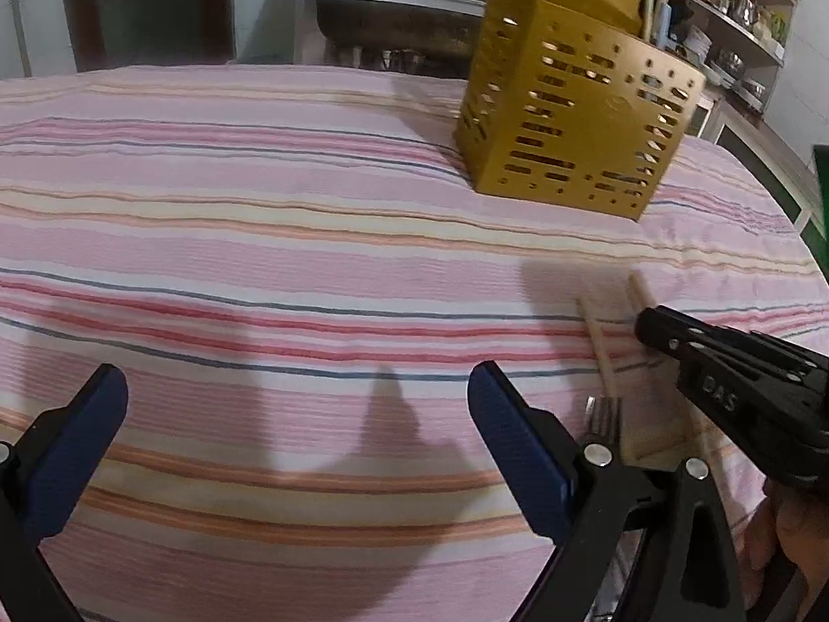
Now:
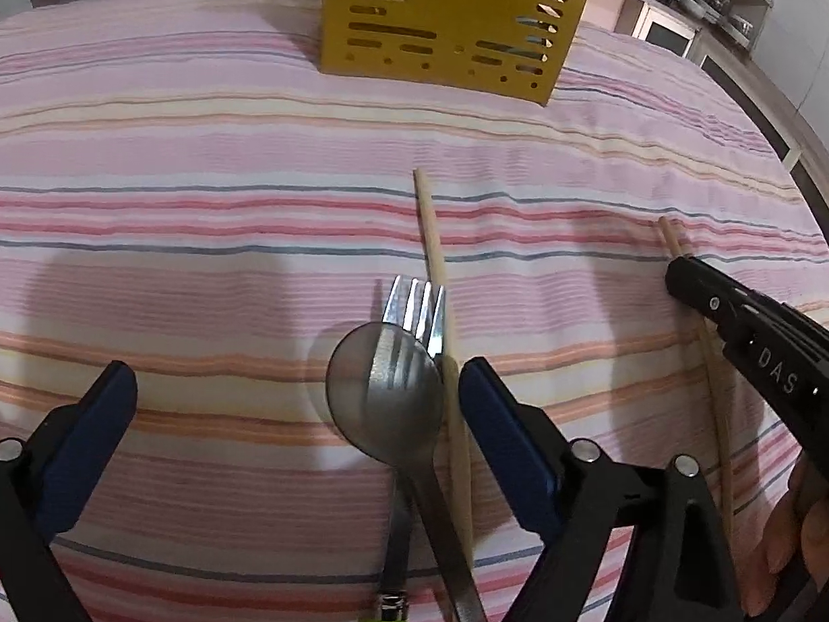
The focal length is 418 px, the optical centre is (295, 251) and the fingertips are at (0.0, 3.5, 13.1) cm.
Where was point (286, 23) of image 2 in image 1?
[427, 131]
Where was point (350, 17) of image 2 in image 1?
[513, 146]
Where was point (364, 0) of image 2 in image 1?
[528, 133]
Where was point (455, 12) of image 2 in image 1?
[592, 147]
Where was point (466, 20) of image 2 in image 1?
[598, 154]
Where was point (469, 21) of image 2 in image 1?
[600, 154]
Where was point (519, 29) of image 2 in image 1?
[633, 160]
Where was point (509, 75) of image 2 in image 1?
[618, 198]
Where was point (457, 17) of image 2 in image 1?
[592, 151]
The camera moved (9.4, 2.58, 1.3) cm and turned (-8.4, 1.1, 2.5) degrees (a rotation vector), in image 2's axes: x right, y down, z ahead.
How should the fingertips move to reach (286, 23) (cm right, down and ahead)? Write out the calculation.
In image 1: (427, 131)
Lens distortion: too large to triangulate
Depth ≈ 26.3 cm
Right of the camera ≈ -0.6 cm
Down from the camera ≈ -16.0 cm
From the fingertips = (right, down, depth) − fingertips = (-0.6, -16.0, 26.3) − (0.0, 3.5, 13.1) = (-0.6, -19.5, 13.2) cm
If I closed now, would that point be between the fingertips? no
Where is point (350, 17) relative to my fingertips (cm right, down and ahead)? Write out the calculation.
In image 1: (513, 146)
Lens distortion: too large to triangulate
Depth ≈ 19.9 cm
Right of the camera ≈ 3.0 cm
Down from the camera ≈ -12.6 cm
From the fingertips = (right, down, depth) − fingertips = (3.0, -12.6, 19.9) − (0.0, 3.5, 13.1) = (3.0, -16.1, 6.8) cm
If I closed now, would that point be between the fingertips? no
